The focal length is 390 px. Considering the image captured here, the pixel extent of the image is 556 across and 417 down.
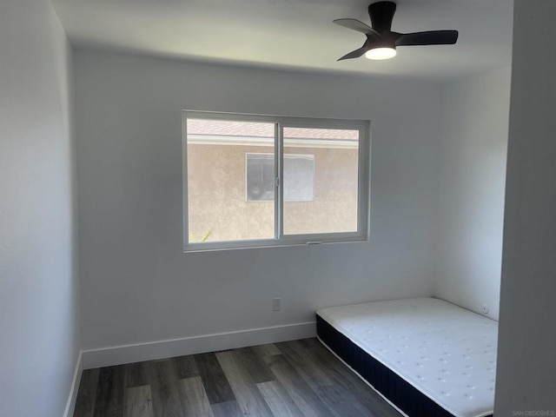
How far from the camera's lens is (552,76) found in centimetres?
69

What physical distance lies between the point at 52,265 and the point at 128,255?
3.70ft

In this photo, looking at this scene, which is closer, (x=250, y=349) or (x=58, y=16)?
(x=58, y=16)

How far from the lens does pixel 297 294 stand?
11.9ft

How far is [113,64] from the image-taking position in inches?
117

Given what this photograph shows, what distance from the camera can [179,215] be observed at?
3213 mm

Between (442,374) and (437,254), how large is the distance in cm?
181

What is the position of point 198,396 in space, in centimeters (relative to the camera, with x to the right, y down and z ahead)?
(-55, 130, 269)

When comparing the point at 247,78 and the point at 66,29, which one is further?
the point at 247,78

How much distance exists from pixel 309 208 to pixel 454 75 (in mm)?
1824

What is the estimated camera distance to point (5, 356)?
1.20m

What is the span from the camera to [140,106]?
3061mm

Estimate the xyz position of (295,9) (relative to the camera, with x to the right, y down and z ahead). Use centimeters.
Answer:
(10, -111, 216)

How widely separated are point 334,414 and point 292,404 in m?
0.29

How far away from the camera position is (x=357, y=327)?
3230 millimetres

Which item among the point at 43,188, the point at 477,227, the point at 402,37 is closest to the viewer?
the point at 43,188

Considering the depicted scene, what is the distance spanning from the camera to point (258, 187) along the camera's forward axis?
3533 millimetres

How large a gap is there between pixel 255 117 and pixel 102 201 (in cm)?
146

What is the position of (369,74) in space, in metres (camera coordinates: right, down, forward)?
(0.83, -1.22, 3.54)

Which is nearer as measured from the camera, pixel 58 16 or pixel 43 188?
pixel 43 188

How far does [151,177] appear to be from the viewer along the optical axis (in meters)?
3.12

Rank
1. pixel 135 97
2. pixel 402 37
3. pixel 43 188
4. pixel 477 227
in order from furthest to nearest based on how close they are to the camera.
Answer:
1. pixel 477 227
2. pixel 135 97
3. pixel 402 37
4. pixel 43 188

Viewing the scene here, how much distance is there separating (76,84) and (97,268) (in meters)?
1.40
